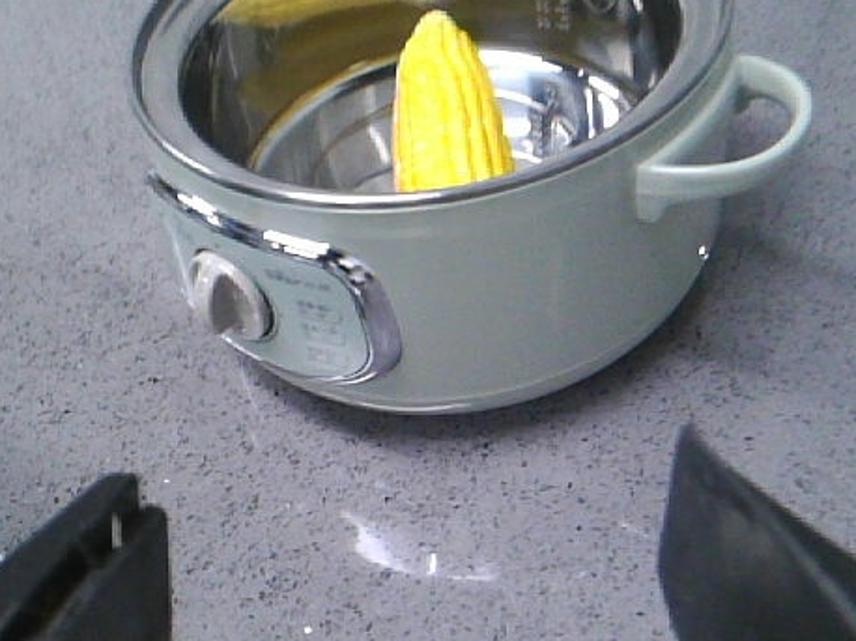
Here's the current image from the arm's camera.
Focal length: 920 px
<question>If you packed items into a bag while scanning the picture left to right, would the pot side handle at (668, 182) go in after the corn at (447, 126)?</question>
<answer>yes</answer>
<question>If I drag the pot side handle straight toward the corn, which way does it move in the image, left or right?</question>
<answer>left</answer>
